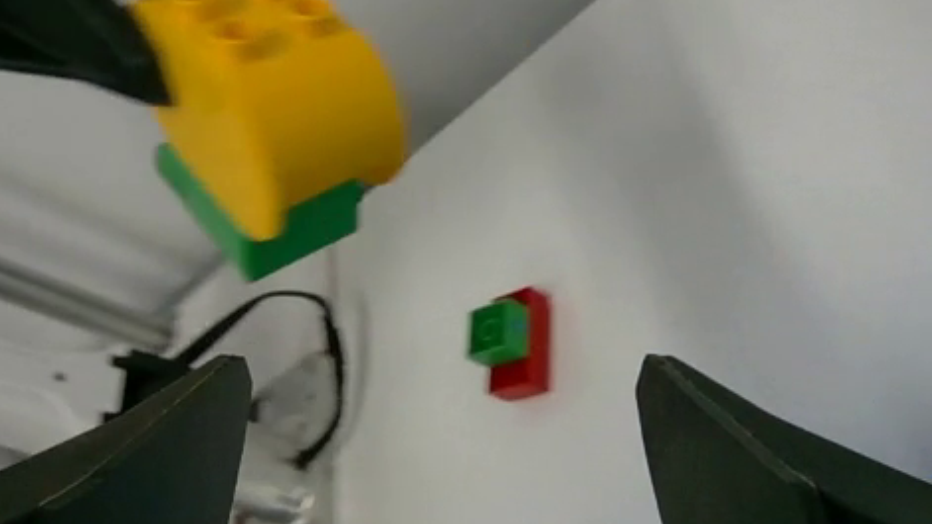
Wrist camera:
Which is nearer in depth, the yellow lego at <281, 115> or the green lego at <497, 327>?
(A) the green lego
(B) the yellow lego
B
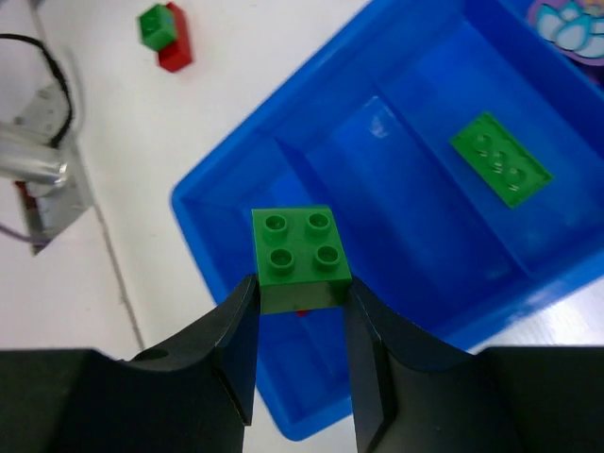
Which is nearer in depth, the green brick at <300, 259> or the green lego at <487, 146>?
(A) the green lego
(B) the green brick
B
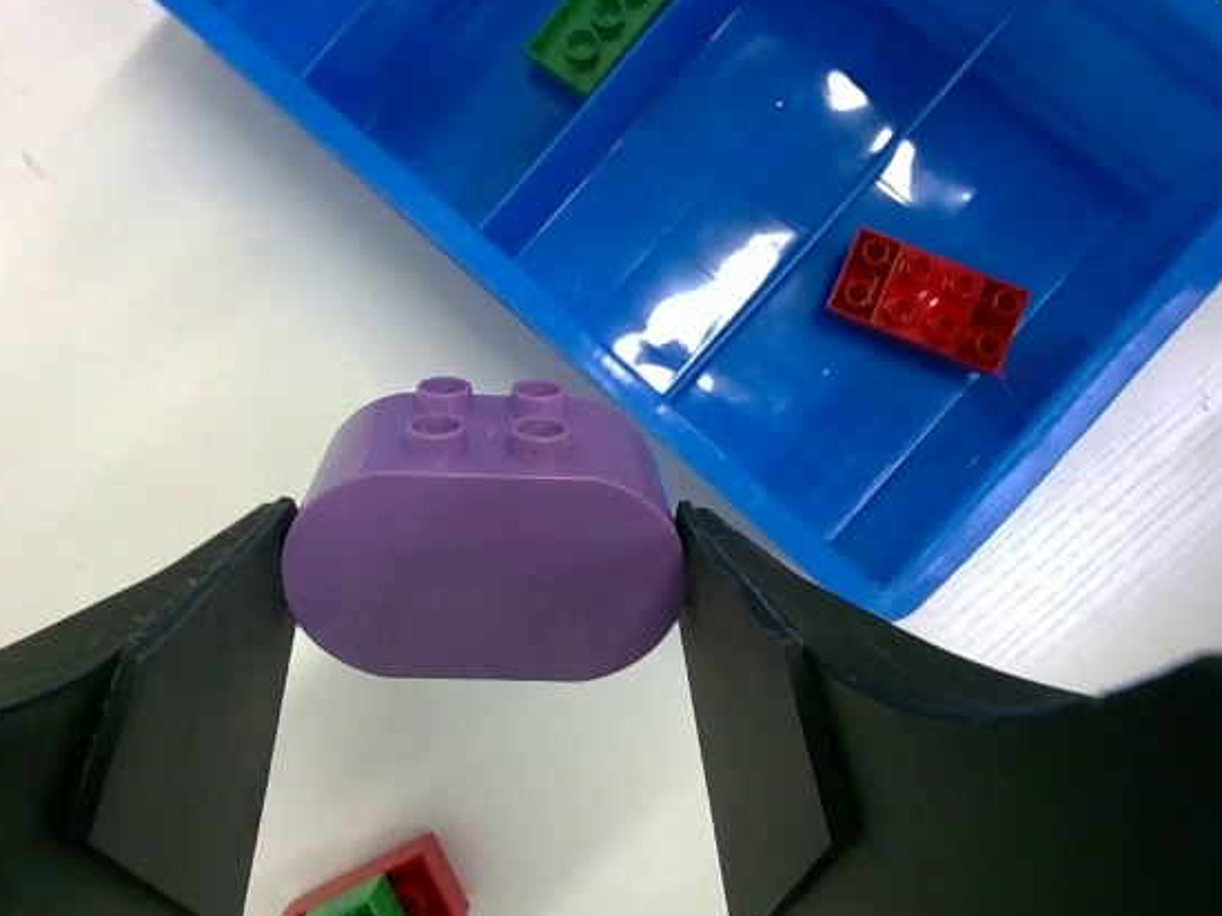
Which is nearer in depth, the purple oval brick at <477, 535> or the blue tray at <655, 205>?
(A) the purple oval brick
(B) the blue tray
A
